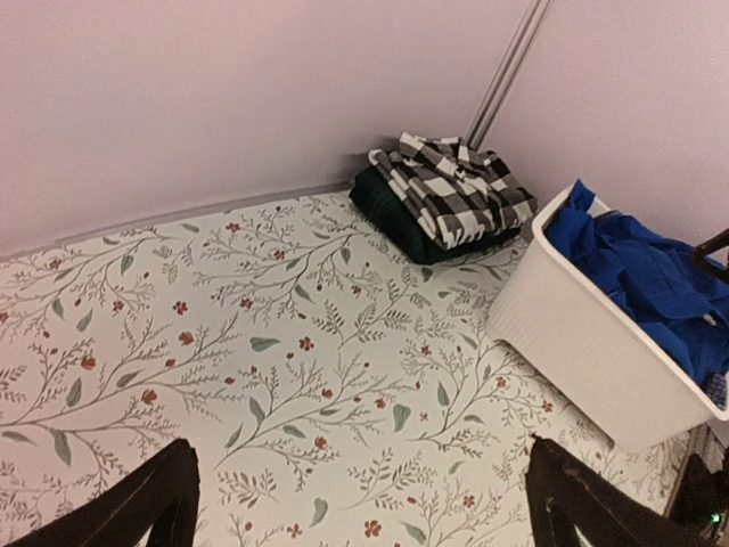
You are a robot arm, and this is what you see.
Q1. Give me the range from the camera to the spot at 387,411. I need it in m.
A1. 0.378

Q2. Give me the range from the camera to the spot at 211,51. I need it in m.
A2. 0.365

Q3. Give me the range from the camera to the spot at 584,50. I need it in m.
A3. 0.553

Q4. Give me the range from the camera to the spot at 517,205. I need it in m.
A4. 0.609

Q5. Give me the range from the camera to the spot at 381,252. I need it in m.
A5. 0.546

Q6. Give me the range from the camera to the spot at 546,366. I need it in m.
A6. 0.435

